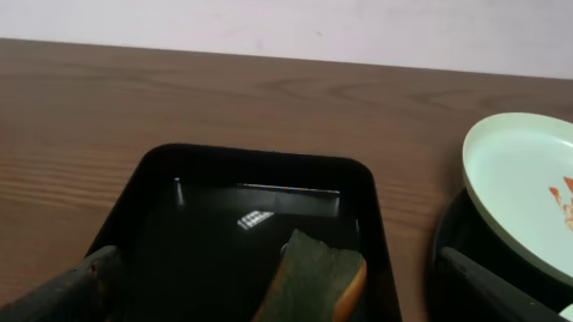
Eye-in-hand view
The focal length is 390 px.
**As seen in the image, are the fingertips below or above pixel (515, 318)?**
above

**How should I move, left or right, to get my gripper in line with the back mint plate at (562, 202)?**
right

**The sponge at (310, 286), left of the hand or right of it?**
right

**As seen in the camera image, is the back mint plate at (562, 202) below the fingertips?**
no

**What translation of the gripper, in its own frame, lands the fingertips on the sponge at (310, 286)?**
right 2.0 centimeters, then down 12.3 centimeters, then forward 10.6 centimeters

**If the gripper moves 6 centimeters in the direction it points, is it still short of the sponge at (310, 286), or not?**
yes

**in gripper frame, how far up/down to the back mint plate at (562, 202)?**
down 12.8 centimeters

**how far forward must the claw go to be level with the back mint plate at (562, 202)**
about 20.0 centimeters

